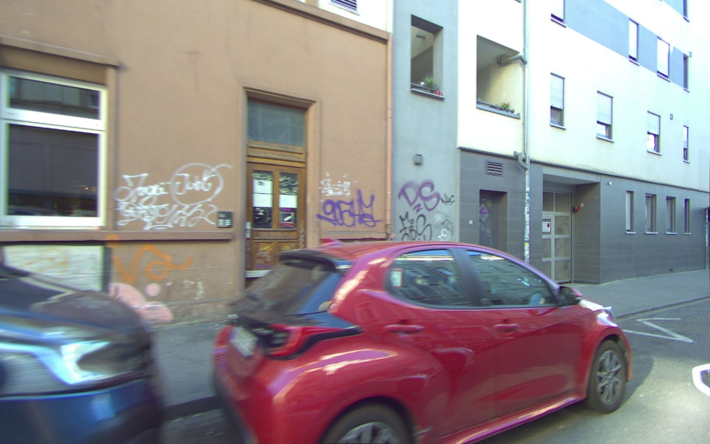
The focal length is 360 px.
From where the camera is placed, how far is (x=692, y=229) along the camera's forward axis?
616 inches

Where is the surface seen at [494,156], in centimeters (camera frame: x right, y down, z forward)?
(336, -161, 891)

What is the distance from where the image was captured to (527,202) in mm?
9596

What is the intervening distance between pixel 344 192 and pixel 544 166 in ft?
21.0

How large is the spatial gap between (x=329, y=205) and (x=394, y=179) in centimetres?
163

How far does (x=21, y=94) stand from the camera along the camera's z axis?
19.1ft

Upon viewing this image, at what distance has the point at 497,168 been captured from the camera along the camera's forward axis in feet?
29.5

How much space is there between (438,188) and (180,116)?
522 cm

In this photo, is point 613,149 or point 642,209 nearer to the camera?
point 613,149

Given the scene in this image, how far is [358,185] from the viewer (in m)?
6.90

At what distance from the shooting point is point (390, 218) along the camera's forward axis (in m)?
7.41

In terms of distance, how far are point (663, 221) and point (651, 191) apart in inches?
75.3

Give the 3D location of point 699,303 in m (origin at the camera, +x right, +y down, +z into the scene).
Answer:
(8.00, 1.76, 8.51)

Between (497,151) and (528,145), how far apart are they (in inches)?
51.7

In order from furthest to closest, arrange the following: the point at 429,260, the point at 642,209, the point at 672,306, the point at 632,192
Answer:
the point at 642,209
the point at 632,192
the point at 672,306
the point at 429,260

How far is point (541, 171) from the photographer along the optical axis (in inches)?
400

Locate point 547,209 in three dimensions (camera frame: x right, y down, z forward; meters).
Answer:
(6.06, -0.46, 11.61)

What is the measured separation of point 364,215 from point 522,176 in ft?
15.8

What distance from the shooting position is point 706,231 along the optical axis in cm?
1673

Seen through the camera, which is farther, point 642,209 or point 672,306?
point 642,209

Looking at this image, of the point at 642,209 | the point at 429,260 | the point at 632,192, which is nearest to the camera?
the point at 429,260

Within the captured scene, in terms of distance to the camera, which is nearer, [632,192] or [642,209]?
[632,192]

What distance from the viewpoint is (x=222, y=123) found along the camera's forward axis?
5613mm
